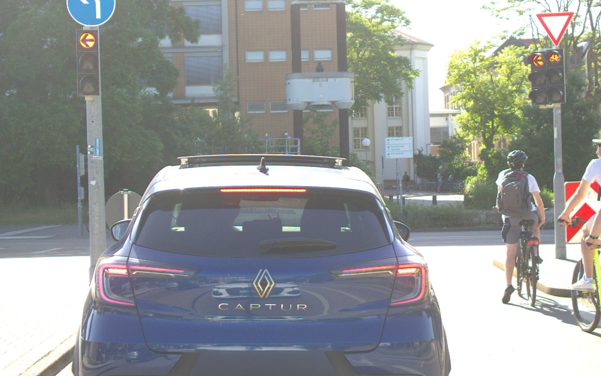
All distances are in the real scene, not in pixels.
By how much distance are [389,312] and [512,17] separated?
221 ft

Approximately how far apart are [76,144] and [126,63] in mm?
4916

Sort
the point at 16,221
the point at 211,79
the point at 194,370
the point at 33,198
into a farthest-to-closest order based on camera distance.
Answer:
the point at 211,79 → the point at 33,198 → the point at 16,221 → the point at 194,370

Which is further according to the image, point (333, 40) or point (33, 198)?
point (333, 40)

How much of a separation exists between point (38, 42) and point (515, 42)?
32.4 m

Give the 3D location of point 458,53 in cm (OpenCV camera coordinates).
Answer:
(1113, -938, 7840)

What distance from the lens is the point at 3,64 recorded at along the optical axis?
51.8 metres

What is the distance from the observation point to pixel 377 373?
4882mm

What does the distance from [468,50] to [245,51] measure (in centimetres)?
1578

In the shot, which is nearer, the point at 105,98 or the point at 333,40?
the point at 105,98

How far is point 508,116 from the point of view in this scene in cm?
7744

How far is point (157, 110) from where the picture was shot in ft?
208

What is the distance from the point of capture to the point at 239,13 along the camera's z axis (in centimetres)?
7931

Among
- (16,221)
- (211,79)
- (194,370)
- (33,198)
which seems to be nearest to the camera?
(194,370)

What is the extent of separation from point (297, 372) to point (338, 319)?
326 millimetres

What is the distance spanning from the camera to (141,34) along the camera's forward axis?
55.1m

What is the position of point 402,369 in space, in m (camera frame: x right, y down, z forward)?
(0.45, 0.79, 4.91)

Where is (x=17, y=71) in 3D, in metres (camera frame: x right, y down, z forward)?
(-12.94, -5.30, 50.92)

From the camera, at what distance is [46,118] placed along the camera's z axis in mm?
51323

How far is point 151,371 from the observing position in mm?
4843

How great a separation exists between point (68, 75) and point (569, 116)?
25.2 metres

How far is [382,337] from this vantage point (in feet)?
16.2
